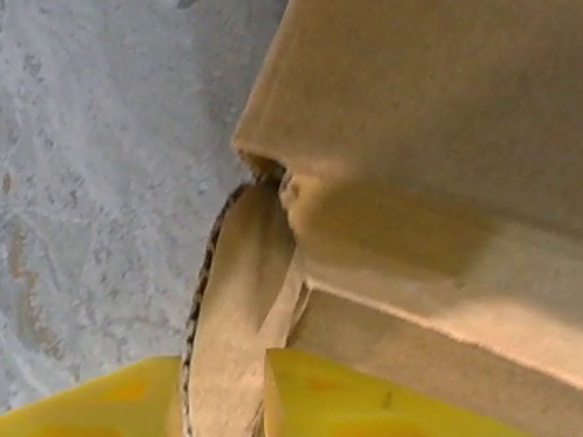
1. What side-to-side motion aligns the claw with the box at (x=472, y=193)? I need it in metres.
0.028 metres to the right
2. Distance of the box from the lens? I need it in metres.
0.075 metres
